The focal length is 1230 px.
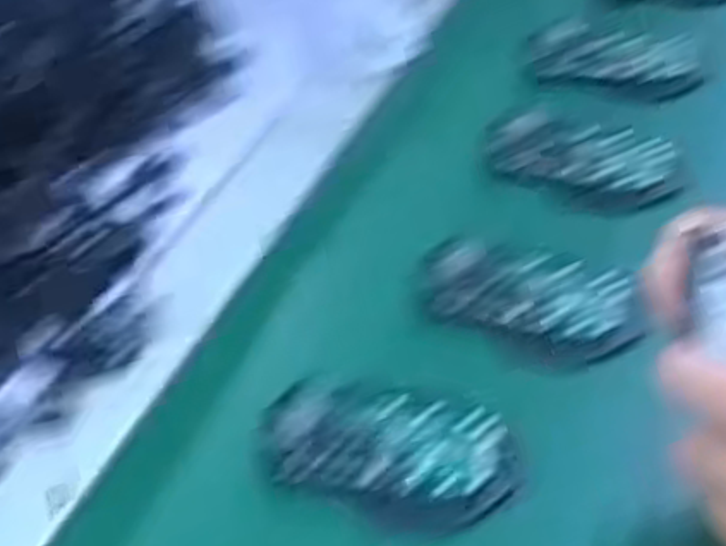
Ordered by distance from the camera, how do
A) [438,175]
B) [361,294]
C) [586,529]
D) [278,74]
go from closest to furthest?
[586,529], [361,294], [438,175], [278,74]

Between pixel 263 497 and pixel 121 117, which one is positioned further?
pixel 121 117

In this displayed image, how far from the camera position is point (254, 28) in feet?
2.768

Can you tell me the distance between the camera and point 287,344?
1.984ft

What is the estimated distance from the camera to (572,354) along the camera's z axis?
590 millimetres

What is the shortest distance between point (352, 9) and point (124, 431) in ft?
1.303

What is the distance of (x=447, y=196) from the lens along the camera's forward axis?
70.0cm

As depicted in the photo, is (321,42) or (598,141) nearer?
(598,141)

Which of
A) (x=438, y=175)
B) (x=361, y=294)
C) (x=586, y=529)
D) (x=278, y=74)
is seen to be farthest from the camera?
(x=278, y=74)

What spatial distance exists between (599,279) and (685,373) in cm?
20.0

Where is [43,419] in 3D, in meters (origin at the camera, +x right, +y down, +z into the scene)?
(-0.149, 0.069, 0.585)

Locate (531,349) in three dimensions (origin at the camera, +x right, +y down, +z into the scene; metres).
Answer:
(0.082, 0.037, 0.596)

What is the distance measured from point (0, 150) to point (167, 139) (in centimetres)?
10.1

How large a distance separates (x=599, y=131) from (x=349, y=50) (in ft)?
0.632

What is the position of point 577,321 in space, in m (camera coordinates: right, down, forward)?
(0.106, 0.024, 0.604)

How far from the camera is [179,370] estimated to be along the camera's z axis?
60.7 centimetres

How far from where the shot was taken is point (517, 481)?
1.761 feet

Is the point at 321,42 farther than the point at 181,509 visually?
Yes

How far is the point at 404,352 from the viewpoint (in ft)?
1.951

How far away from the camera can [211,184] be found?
726 millimetres

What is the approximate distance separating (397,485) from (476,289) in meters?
0.129

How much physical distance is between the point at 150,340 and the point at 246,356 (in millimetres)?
57

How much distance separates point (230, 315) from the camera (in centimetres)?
63.9
